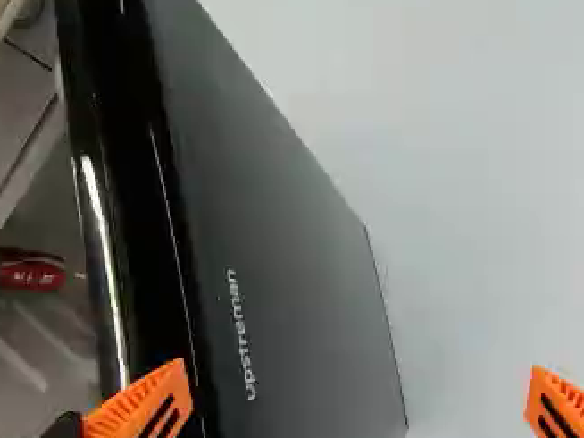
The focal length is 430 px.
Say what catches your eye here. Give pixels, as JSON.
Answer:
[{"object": "fridge door", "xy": [292, 370]}]

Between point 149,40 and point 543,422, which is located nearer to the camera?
point 543,422

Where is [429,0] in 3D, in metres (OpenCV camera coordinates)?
(0.333, -0.517, 1.062)

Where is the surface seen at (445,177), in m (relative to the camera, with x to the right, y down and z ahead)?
(0.350, -0.094, 0.952)

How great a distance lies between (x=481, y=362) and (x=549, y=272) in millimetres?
241

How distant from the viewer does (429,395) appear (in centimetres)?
84.7

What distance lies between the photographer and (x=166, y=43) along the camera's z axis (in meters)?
0.274

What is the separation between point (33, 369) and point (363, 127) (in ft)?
2.620

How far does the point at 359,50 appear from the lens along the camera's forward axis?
109.3 centimetres

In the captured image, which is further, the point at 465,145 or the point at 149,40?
the point at 465,145

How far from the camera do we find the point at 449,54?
1016 mm

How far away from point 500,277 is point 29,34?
0.847 m

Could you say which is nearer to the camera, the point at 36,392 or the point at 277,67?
the point at 36,392

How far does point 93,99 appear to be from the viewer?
0.251 meters

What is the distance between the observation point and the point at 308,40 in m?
1.145

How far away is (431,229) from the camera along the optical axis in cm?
93.5

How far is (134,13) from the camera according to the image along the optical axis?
0.263 metres

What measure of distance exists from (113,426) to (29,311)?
25.93 inches
